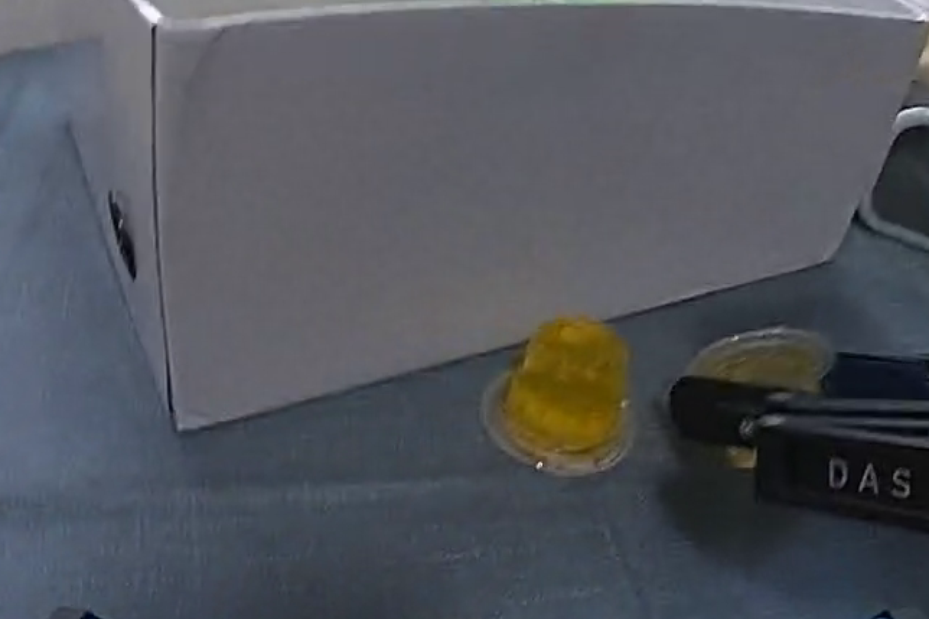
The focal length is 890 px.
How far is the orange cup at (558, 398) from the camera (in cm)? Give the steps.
Actual size ≈ 4.6 cm
Edges: (558, 318), (558, 473)
Apparent size = 473 - 318 = 155 px
Depth = focal length · actual size / apparent size = 890 · 4.6 / 155 = 26.4 cm
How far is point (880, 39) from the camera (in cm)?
28.7
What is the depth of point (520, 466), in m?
0.26
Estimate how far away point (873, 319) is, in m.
0.35
